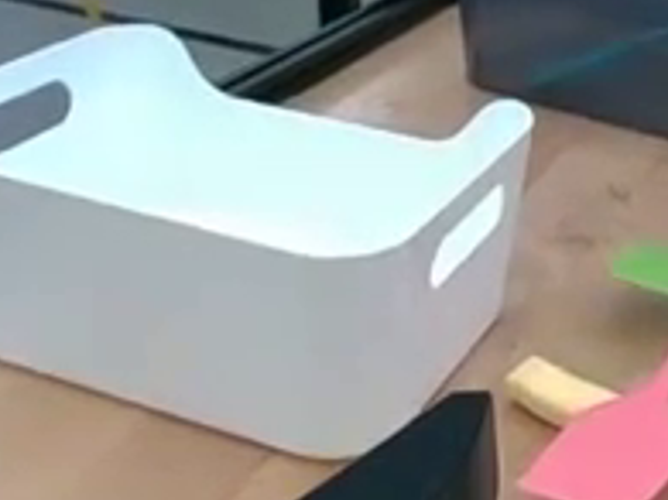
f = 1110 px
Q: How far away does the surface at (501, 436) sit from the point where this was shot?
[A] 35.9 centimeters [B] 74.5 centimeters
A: [A] 35.9 centimeters
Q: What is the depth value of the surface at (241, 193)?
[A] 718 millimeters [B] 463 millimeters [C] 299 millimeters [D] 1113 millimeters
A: [B] 463 millimeters
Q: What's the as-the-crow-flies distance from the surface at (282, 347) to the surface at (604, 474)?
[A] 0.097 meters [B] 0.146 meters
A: [A] 0.097 meters
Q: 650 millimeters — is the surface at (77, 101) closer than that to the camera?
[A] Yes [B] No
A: [A] Yes
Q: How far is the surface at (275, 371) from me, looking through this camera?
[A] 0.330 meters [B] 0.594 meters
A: [A] 0.330 meters
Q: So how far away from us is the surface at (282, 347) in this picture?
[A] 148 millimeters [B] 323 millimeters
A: [B] 323 millimeters
